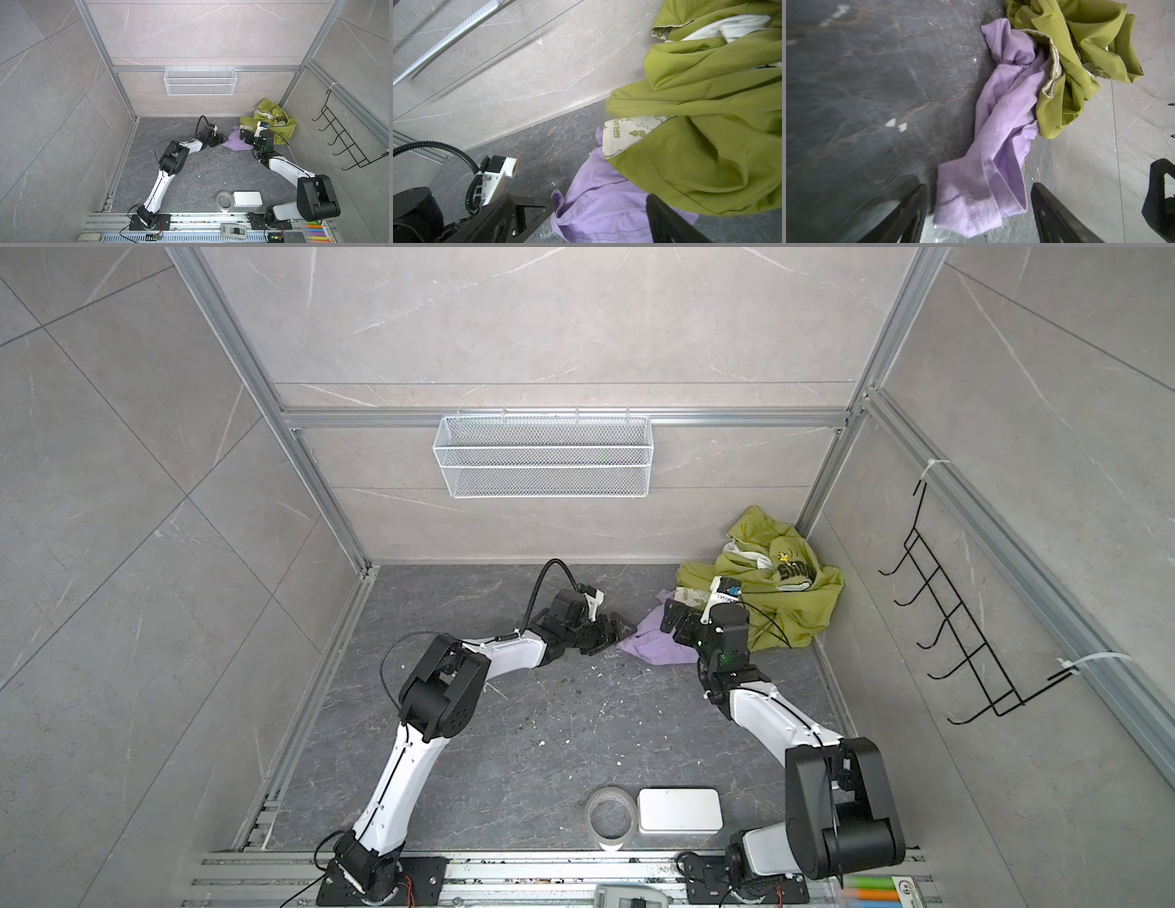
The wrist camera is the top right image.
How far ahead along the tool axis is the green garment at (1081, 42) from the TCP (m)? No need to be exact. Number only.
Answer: 0.18
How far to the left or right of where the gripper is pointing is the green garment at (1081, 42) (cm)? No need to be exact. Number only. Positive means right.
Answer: 17
